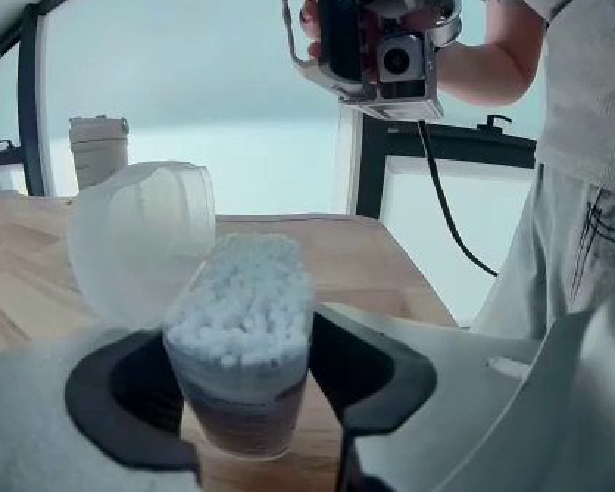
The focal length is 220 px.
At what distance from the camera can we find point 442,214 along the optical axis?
2.679 feet

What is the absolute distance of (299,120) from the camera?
656 millimetres

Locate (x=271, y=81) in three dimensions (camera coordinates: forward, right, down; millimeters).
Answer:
(591, -94, -530)

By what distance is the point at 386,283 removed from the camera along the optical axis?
255 mm

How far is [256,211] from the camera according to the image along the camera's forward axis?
79.9 centimetres

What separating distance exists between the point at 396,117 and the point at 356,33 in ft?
0.30

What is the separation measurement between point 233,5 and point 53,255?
0.89 m

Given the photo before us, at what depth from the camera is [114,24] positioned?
38.3 centimetres

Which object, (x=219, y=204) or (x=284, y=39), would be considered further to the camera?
(x=219, y=204)

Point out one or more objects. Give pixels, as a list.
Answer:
- cotton swab container [236,342]

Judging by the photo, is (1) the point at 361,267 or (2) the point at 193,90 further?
(2) the point at 193,90

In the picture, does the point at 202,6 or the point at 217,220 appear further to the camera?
the point at 202,6

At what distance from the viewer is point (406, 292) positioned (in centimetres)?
24.2

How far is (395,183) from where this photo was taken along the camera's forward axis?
2.460ft

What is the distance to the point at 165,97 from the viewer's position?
1.890 ft

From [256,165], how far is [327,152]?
0.815 ft

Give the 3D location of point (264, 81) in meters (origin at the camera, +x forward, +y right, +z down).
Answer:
(0.589, -0.118, -0.533)

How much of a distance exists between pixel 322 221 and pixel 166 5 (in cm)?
97.1
